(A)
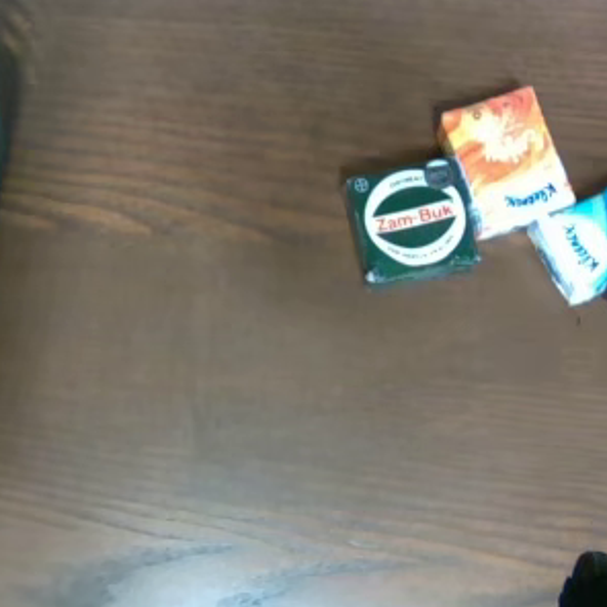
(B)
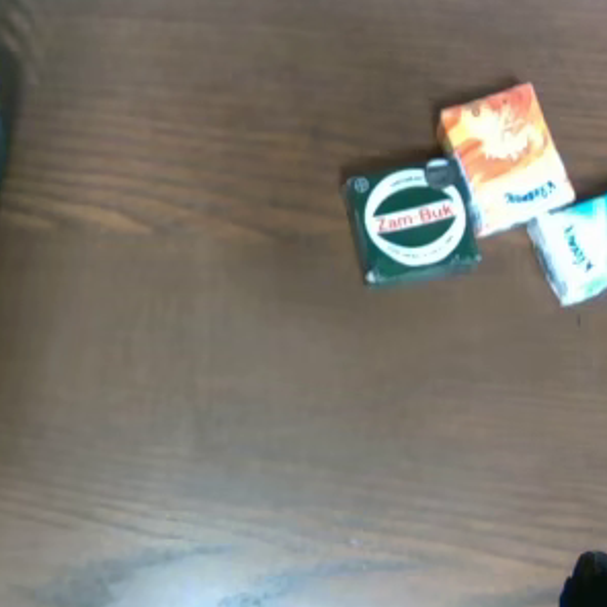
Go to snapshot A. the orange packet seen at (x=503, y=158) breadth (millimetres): 51
